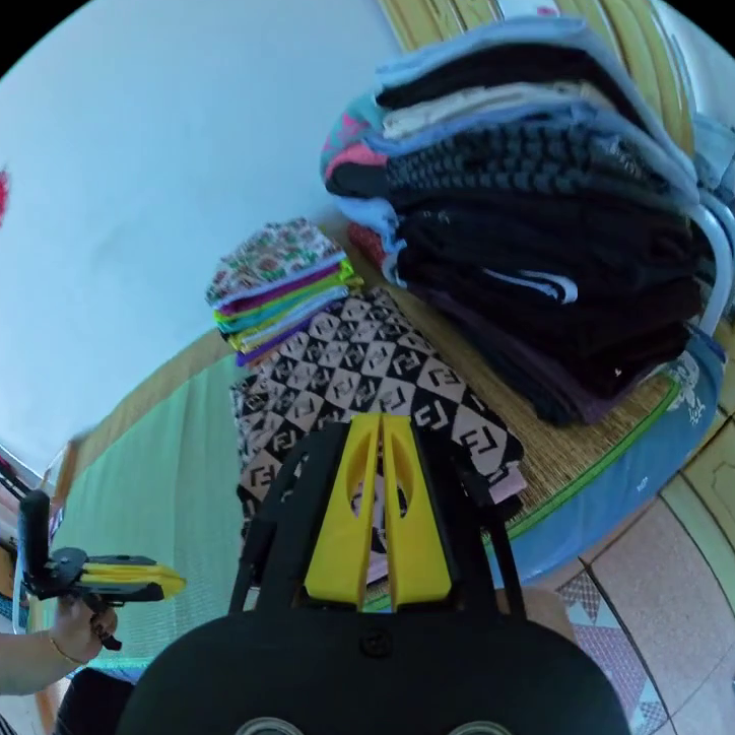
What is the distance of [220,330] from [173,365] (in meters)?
0.665

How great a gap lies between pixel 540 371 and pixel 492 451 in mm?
175

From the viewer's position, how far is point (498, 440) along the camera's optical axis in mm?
262

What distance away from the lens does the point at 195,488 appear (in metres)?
0.586

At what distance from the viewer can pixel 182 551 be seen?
46.1 cm

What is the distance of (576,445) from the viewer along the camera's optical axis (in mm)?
329

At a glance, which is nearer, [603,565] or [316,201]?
[603,565]

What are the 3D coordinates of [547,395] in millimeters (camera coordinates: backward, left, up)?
(-356, -256, -31)

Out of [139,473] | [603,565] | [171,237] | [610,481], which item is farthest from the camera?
[171,237]

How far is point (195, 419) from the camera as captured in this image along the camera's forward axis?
787 millimetres

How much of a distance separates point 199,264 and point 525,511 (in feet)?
4.452

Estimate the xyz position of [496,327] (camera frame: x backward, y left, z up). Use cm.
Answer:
(-43.8, -20.9, 7.1)

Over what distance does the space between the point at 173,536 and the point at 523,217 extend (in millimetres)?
888

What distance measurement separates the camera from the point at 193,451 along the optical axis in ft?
2.249

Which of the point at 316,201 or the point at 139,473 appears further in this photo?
the point at 316,201

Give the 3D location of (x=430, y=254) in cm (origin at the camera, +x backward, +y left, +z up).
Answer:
(-49.1, -11.0, 20.5)

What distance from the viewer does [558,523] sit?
0.284 m

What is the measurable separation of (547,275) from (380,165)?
55.9 centimetres

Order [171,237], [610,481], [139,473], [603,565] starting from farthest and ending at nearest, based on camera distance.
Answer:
[171,237]
[139,473]
[603,565]
[610,481]

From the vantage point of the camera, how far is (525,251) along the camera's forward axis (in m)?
0.311

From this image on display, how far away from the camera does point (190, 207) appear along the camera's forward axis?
94.2 cm

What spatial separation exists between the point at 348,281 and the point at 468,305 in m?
0.364

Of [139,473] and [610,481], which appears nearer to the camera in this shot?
[610,481]
